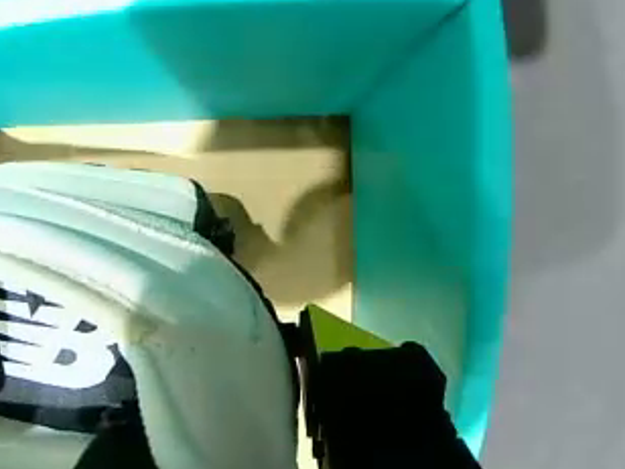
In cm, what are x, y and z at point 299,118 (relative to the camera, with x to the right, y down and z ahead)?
(-0.6, -5.6, 20.3)

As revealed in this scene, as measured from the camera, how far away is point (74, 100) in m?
0.137

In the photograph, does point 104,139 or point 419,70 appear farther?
point 104,139

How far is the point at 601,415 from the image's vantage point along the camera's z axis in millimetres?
278

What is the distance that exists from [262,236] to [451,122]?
0.454 ft

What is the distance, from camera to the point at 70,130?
0.631ft

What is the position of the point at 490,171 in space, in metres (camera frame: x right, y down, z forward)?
(0.035, -0.011, 0.079)

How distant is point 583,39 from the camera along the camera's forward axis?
213mm

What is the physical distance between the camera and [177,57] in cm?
9.9

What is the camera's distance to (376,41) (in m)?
0.095

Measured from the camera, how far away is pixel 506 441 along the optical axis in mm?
267

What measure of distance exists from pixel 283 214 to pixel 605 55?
0.760ft

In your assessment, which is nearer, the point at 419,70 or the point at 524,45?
the point at 419,70

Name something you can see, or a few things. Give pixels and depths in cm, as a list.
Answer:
- box wall (421, 175): 11.3 cm

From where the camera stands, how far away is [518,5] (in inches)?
8.10

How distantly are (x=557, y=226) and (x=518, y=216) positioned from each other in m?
0.032

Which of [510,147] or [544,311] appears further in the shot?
[544,311]

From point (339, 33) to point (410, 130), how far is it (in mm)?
39
